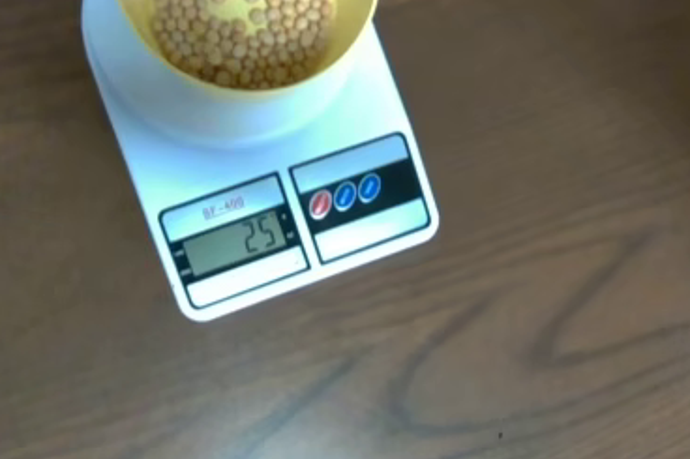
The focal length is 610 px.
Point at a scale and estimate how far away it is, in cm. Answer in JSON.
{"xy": [284, 192], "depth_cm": 32.9}
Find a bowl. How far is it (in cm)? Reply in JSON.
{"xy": [345, 30], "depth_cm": 29.4}
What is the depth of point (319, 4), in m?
0.309
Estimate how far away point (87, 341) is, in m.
0.333
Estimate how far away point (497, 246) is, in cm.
36.4
